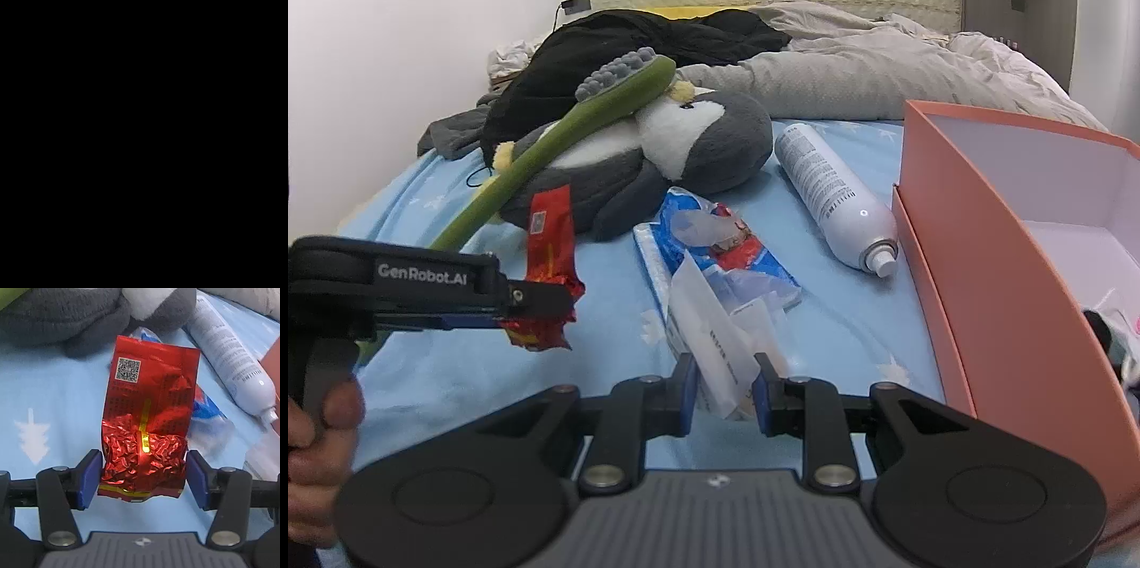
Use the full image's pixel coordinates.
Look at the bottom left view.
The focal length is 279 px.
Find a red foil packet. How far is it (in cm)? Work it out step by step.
Pixel: (149, 418)
Edges: (136, 501), (157, 343)
Apparent span = √((157 − 136)² + (501 − 343)²) = 159 px
Physical span ≈ 9.1 cm
Distance from the camera = focal length × physical span / apparent span = 279 × 9.1 / 159 = 16.0 cm
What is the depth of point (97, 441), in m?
0.231
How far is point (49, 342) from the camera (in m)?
0.264
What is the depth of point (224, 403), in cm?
35.1
